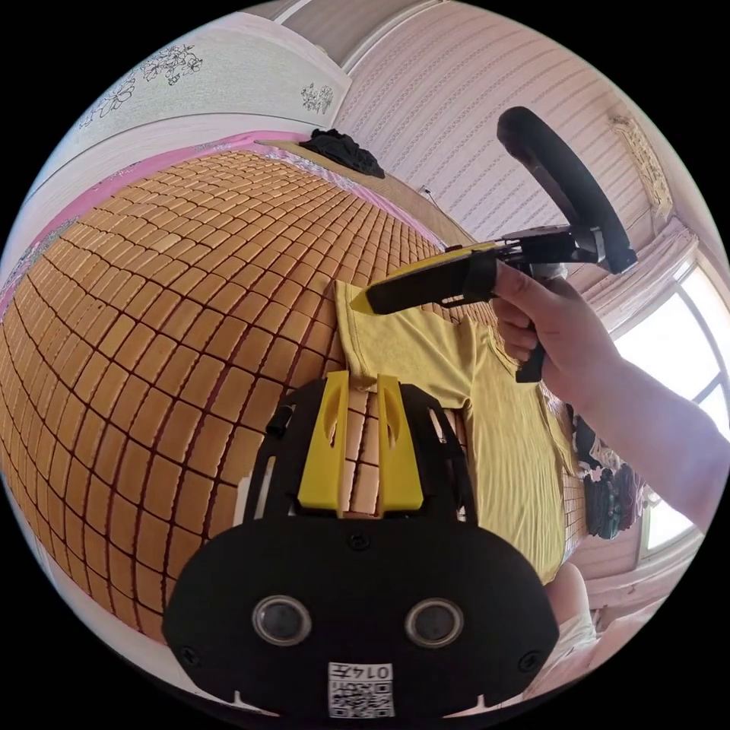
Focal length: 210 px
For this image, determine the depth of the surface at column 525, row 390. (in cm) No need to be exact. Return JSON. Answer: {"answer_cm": 43}
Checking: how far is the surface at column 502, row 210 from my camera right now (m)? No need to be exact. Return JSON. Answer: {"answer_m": 1.08}
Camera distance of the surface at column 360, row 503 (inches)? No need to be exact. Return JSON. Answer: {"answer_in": 6}
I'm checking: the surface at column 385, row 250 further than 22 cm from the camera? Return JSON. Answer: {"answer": true}
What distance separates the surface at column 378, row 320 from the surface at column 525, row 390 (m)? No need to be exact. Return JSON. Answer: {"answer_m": 0.42}
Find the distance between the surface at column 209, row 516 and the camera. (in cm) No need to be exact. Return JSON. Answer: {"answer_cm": 9}
